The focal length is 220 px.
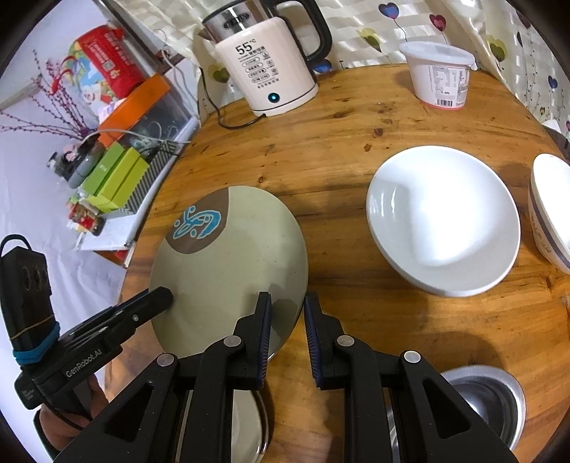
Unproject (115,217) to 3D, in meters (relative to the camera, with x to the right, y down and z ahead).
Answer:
(-0.498, -0.073, 0.504)

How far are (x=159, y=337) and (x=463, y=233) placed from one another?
0.253 metres

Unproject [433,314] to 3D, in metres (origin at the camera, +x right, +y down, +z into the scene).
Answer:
(0.113, 0.055, 0.131)

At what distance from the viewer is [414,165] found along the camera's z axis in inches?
5.11

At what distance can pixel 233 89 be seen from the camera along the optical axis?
51.6 centimetres

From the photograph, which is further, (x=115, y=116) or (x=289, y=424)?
(x=115, y=116)

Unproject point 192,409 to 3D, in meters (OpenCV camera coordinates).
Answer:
(-0.025, 0.046, 0.043)

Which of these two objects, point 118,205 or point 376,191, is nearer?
point 376,191

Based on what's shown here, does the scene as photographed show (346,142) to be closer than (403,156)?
No

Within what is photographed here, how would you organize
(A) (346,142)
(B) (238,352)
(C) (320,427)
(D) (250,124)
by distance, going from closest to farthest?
(B) (238,352)
(C) (320,427)
(A) (346,142)
(D) (250,124)

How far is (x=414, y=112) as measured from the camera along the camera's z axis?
0.754 feet

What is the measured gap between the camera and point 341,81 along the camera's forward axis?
0.346 meters

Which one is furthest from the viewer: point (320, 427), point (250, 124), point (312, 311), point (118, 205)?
point (118, 205)

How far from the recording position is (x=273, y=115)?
0.360 m

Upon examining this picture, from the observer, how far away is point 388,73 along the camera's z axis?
0.307 metres

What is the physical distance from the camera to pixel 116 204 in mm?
419

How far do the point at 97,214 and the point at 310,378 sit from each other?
0.786 m

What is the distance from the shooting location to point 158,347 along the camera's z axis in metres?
0.224

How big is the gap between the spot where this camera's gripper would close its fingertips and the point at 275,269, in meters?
0.022

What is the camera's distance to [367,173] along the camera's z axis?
0.705ft

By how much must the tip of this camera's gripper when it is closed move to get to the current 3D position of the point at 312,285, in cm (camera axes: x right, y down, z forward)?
(2.3, 0.1, 5.6)

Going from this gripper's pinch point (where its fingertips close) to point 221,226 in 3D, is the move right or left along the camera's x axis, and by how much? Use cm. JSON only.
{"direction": "left", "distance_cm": 5.2}

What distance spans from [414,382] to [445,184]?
0.455 feet

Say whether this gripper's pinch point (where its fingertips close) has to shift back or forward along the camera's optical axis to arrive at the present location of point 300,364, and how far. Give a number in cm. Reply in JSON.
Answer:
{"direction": "forward", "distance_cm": 2.7}

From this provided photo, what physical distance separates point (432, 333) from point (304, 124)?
0.317 metres

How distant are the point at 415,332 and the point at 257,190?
16.1 cm

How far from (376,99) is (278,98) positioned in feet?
0.549
